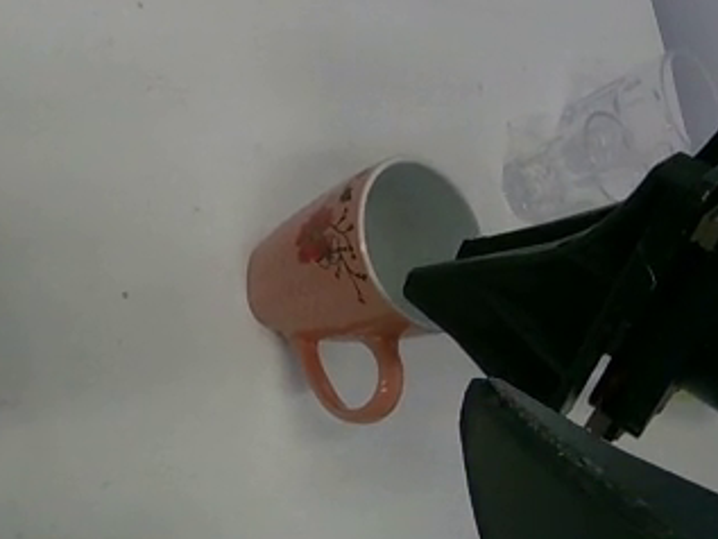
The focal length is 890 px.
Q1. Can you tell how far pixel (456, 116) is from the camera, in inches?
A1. The camera is 24 in from pixel (456, 116).

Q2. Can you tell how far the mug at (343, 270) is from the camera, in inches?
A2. The camera is 15 in from the mug at (343, 270).

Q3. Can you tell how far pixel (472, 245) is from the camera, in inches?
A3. The camera is 15 in from pixel (472, 245).

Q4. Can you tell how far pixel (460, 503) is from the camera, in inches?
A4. The camera is 21 in from pixel (460, 503).

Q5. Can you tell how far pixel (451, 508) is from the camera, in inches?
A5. The camera is 21 in from pixel (451, 508).

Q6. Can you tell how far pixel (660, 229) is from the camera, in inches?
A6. The camera is 11 in from pixel (660, 229).

